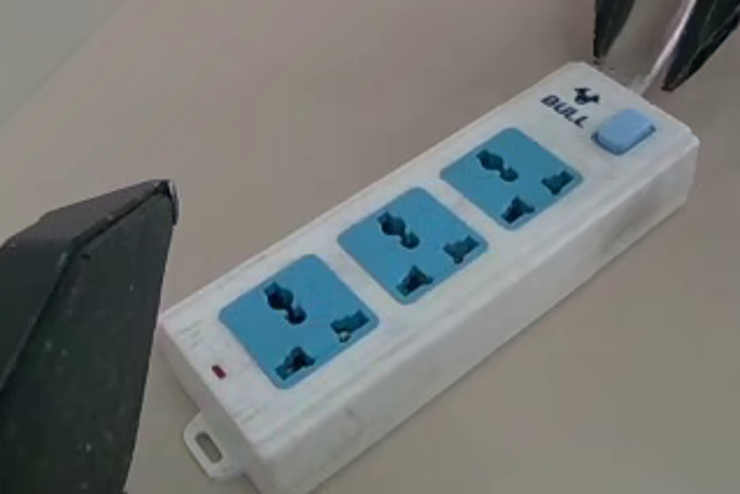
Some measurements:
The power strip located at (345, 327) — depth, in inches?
The power strip located at (345, 327) is at a depth of 10.5 inches.
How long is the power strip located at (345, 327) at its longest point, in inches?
A ruler laid along the power strip located at (345, 327) would read about 7.3 inches.
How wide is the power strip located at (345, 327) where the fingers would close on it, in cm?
A grasp on the power strip located at (345, 327) requires a jaw opening of about 6.5 centimetres.
